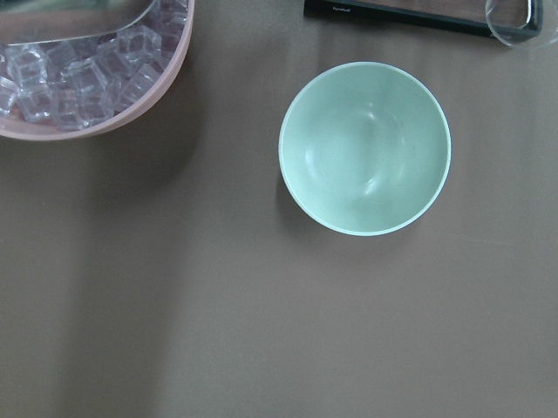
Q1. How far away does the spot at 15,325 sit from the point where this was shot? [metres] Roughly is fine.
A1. 0.36 metres.

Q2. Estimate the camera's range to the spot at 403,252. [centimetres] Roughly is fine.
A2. 38 centimetres.

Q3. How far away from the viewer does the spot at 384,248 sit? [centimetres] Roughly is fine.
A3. 38 centimetres.

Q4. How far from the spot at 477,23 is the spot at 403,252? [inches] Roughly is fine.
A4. 9 inches.

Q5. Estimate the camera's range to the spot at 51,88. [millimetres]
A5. 303 millimetres.

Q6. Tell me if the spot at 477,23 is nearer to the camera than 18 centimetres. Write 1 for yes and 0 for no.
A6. 0

